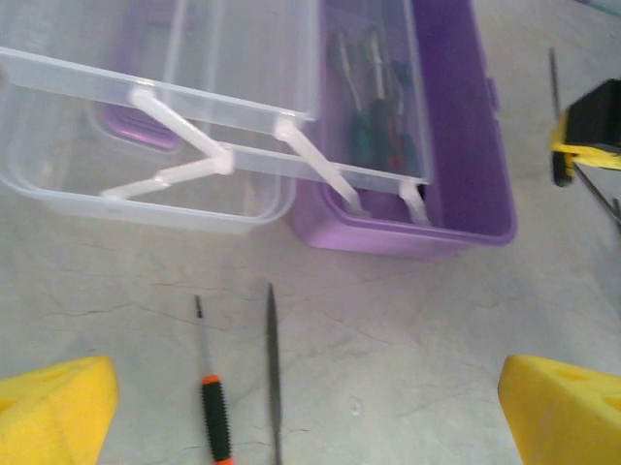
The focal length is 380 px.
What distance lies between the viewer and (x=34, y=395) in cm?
7.0

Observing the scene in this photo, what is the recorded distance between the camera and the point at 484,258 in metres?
0.34

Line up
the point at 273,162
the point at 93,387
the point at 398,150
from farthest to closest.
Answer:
the point at 398,150 → the point at 273,162 → the point at 93,387

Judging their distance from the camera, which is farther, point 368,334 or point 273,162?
point 368,334

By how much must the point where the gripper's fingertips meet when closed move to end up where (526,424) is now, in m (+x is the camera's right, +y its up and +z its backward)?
(0.048, -0.007, 0.009)

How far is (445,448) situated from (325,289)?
0.14 meters

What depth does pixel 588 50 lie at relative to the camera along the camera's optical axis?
54.1cm

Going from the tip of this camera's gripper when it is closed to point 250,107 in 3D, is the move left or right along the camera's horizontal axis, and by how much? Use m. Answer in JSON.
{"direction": "left", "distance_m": 0.023}

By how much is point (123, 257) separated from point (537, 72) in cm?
51.9

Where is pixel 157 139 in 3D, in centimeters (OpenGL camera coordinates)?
(-10.4, 6.7, -26.8)

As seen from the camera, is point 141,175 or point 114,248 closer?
point 114,248

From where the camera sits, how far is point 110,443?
207 mm

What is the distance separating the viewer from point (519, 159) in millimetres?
406

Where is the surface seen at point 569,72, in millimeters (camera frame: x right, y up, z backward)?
(352, 216, -503)

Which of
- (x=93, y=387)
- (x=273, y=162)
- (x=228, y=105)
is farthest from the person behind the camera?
(x=273, y=162)

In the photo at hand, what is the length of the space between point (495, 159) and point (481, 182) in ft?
0.07

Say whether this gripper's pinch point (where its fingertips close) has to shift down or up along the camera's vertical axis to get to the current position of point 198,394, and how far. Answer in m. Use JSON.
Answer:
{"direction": "down", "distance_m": 0.062}

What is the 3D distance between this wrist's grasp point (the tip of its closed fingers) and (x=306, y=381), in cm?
17.4

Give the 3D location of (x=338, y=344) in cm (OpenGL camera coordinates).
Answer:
(2.4, -7.9, -27.0)

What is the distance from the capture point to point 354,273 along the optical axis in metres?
0.29

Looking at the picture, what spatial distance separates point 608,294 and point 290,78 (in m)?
0.40

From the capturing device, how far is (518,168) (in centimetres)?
40.1

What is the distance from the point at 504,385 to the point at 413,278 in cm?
22.2

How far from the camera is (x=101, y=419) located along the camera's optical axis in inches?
3.43

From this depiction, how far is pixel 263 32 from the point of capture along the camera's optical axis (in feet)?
0.75

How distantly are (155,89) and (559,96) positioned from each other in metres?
0.51

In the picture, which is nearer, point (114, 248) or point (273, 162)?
point (273, 162)
